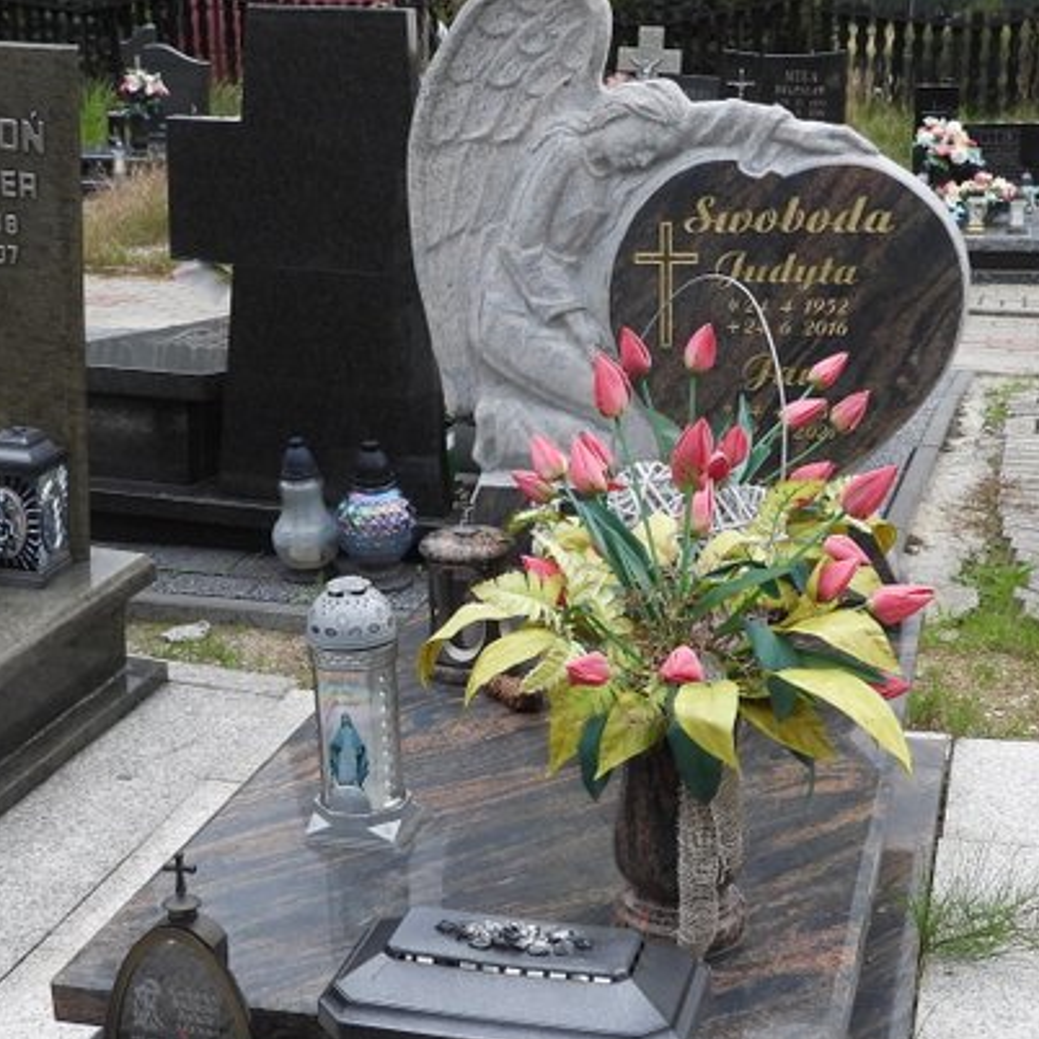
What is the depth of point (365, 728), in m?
2.331
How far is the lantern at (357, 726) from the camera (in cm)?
239.5
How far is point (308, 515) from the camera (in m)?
3.958
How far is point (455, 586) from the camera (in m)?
2.896
